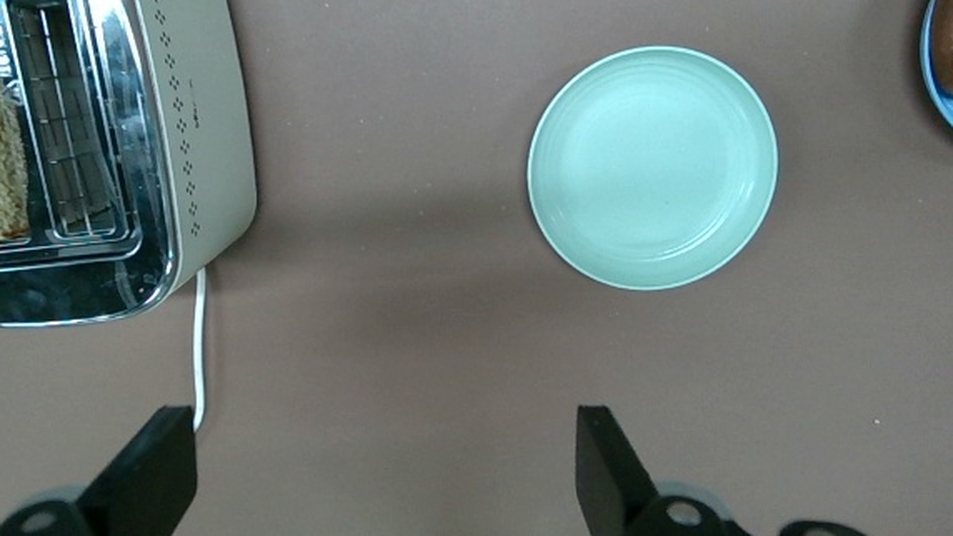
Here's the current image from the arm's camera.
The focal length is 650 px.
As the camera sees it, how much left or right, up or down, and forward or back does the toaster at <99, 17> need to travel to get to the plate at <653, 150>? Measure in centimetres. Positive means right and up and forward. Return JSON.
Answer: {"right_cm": 36.7, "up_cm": -6.6, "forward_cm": 17.9}
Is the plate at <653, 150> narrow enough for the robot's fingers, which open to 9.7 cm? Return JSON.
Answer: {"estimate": false}
